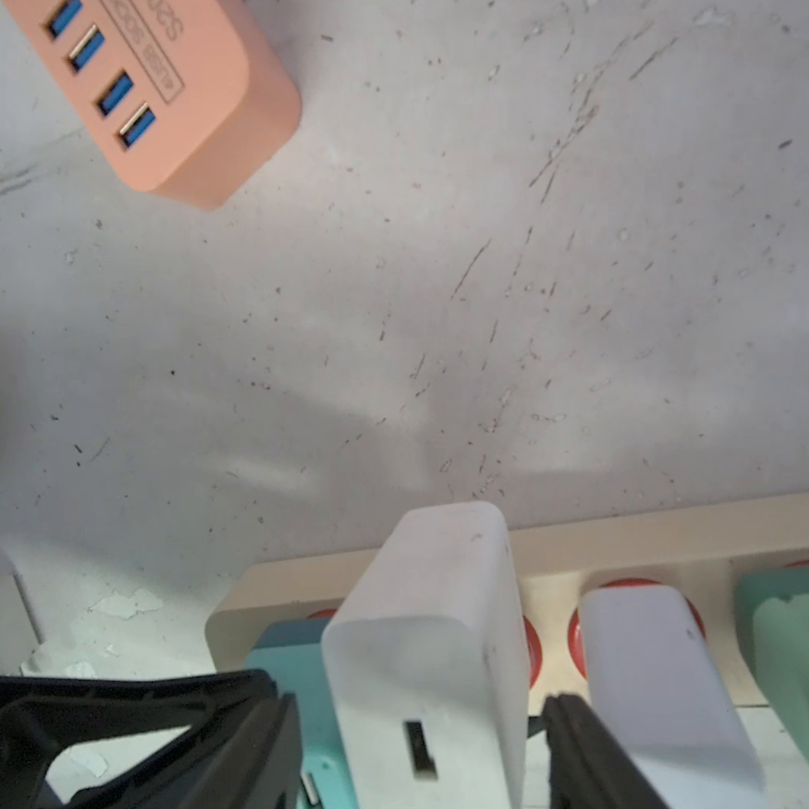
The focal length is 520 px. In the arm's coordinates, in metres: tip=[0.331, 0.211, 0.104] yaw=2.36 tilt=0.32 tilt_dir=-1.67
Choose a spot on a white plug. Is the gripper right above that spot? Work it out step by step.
White plug: at (426, 636)
Where the gripper would land: (424, 706)
Gap right in the picture ~ 0.000 m
Gap up in the picture ~ 0.014 m
Picture right, in the arm's axes = (cos(yaw), sin(yaw)) = (cos(2.36), sin(2.36)) = (-0.710, 0.704)
Picture up, in the arm's axes = (-sin(yaw), cos(yaw)) = (-0.704, -0.710)
Move = gap right * picture right + gap up * picture up = 0.000 * (-0.710, 0.704) + 0.014 * (-0.704, -0.710) = (-0.010, -0.010) m
Goal = tip + move = (0.331, 0.211) + (-0.010, -0.010) = (0.321, 0.201) m
Length of the move = sqrt((-0.010)**2 + (-0.010)**2) = 0.014 m
Lined up (within 0.02 m)? 0.014 < 0.02, so yes
